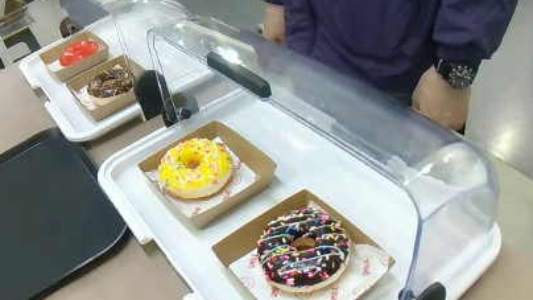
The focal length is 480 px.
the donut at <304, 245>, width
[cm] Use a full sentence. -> Edge to edge, the donut at <304, 245> spans 8.8 cm.
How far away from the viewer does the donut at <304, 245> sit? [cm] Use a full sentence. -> From where the picture was taken, the donut at <304, 245> is about 46.0 cm away.
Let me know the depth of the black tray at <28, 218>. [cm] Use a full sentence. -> The camera is separated from the black tray at <28, 218> by 64.8 cm.
